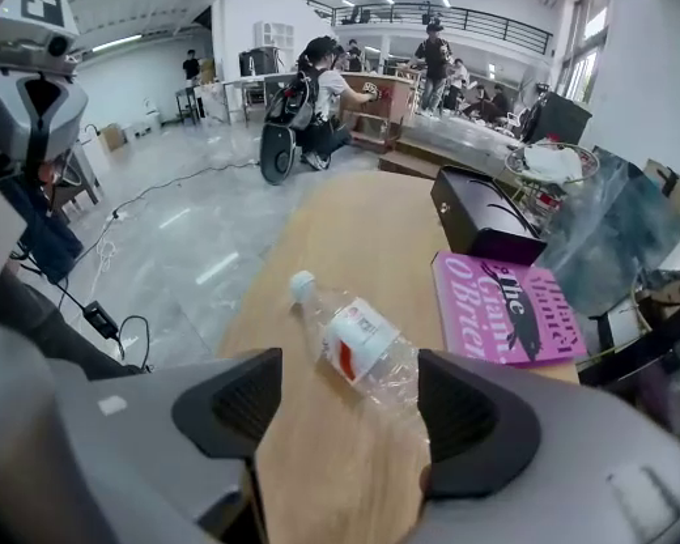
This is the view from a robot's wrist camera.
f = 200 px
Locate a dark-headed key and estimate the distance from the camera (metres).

No dark-headed key in view, so I can't say.

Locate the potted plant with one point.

I can't spot any potted plant.

